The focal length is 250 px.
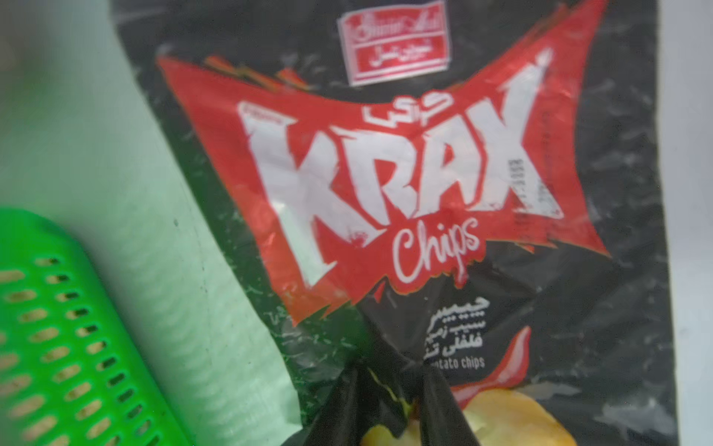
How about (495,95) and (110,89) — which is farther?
(110,89)

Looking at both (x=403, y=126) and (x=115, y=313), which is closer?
(x=403, y=126)

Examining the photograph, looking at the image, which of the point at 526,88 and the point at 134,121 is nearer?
the point at 526,88

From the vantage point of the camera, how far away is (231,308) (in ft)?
0.365

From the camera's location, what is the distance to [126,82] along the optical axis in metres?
0.104

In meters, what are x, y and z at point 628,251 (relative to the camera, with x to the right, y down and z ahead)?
(0.094, 0.006, 0.091)

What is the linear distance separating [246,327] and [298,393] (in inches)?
1.38

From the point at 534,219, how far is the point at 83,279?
18.6 centimetres

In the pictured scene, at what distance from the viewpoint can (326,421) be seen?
0.064m

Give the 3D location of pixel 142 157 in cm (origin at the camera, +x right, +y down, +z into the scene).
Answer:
(-10.0, -3.0, 10.8)

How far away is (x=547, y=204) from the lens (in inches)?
3.44

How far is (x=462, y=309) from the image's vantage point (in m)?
0.098

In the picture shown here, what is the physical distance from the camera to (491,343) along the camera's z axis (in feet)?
0.322

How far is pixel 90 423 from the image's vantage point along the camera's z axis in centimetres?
9.3

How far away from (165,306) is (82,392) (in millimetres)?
35

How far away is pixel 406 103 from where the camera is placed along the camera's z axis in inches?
3.22

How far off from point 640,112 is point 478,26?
60 mm

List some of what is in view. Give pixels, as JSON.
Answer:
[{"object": "black chip bag", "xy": [385, 173]}]
